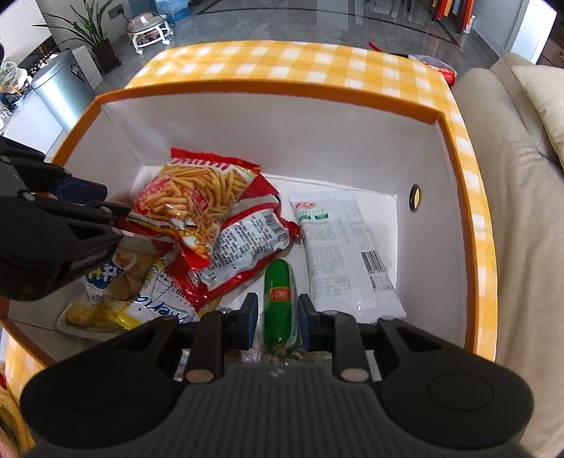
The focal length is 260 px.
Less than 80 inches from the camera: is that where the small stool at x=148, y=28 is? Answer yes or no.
yes
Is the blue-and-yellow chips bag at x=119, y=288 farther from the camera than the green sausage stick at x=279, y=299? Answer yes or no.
yes
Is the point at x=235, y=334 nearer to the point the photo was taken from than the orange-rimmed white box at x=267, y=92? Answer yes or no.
yes
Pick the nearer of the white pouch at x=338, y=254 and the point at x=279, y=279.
Going with the point at x=279, y=279.
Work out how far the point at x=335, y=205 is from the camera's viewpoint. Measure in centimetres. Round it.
Close to 23 centimetres.
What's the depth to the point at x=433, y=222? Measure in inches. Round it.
Roughly 6 inches.
